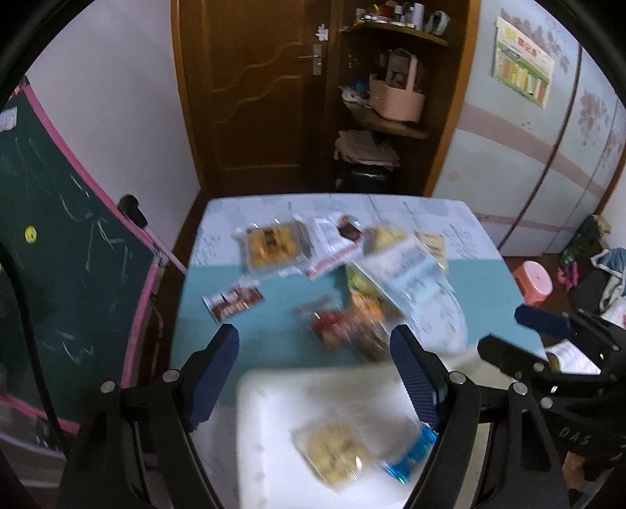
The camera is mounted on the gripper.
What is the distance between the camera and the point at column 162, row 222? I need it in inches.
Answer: ~42.1in
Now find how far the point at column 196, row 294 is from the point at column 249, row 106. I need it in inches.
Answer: ~49.7in
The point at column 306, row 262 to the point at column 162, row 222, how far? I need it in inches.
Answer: ~41.9in
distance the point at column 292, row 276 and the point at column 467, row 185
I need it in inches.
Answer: ~39.3in
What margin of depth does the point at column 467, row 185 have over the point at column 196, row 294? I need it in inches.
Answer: ~21.6in
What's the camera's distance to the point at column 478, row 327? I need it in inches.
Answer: ~13.0in
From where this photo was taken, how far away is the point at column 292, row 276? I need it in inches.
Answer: ~15.2in
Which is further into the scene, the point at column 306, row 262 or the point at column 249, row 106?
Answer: The point at column 249, row 106
